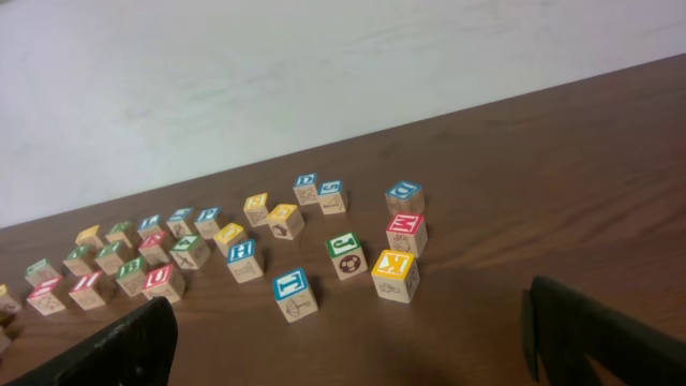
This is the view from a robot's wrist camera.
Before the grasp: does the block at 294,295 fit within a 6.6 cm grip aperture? Yes.
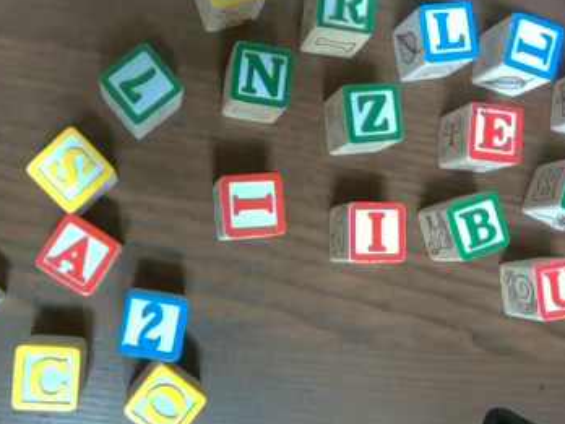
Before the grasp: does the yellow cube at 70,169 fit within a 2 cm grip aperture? No.
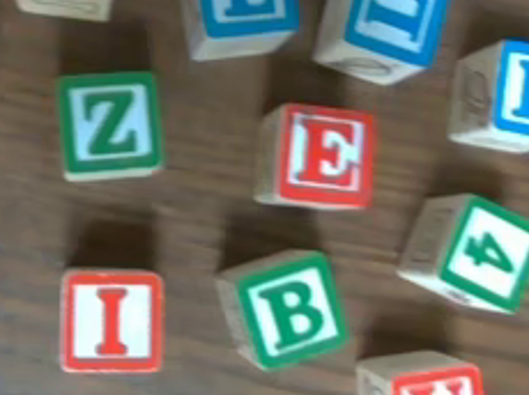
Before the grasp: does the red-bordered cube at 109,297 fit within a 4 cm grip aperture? Yes.
